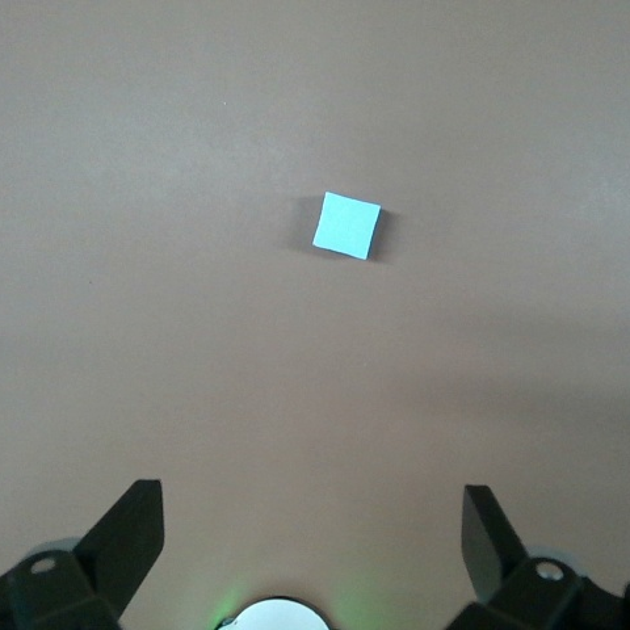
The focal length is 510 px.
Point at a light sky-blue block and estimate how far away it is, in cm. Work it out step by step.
Position in the image: (348, 219)
Edges: (320, 219), (373, 233)
Size in the image = √((373 − 320)² + (233 − 219)²) = 55 px
True size ≈ 5.8 cm
Depth = focal length × true size ÷ size in the image = 510 × 5.8 ÷ 55 = 53.8 cm
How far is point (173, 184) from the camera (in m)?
0.60
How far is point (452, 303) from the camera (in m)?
0.61
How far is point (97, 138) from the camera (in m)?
0.59
